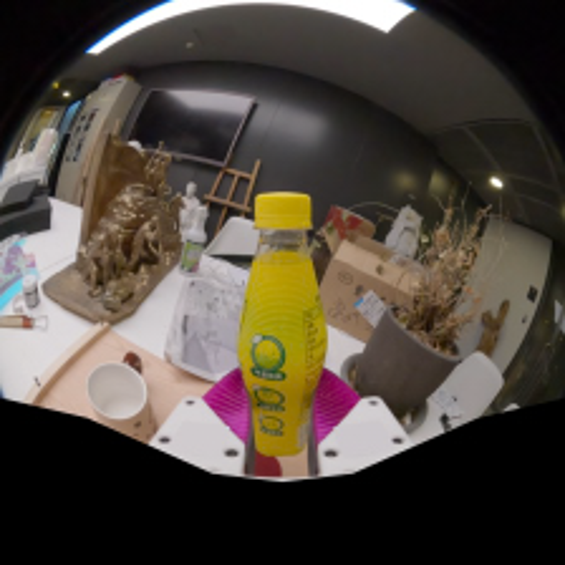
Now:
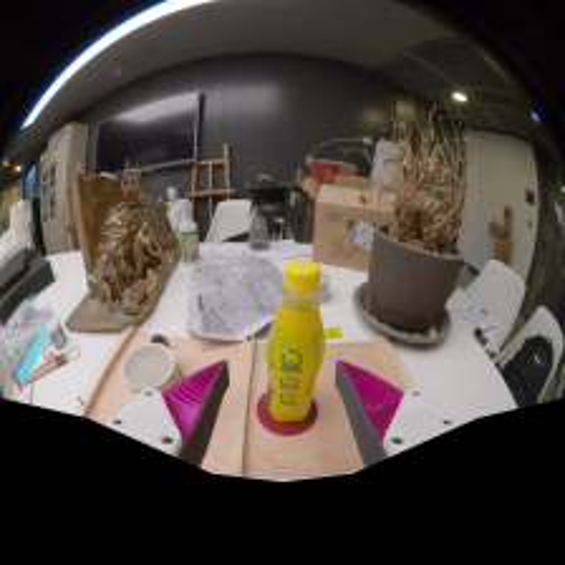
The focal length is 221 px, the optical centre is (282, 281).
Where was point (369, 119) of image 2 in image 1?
[402, 183]
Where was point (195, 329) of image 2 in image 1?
[173, 355]
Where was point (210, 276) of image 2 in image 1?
[203, 296]
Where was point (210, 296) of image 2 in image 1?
[197, 320]
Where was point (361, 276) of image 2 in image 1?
[354, 345]
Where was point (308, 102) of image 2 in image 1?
[351, 147]
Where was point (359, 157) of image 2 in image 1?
[379, 217]
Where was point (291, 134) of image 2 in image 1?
[323, 174]
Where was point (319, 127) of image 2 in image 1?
[352, 175]
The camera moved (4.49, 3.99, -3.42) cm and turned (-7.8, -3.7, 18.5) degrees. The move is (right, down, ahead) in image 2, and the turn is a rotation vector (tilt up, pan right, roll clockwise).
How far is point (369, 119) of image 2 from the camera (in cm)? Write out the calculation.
In image 1: (402, 183)
Lens distortion: too large to triangulate
Depth ≈ 193.3 cm
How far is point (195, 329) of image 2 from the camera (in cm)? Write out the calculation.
In image 1: (173, 355)
Lens distortion: too large to triangulate
Depth ≈ 40.0 cm
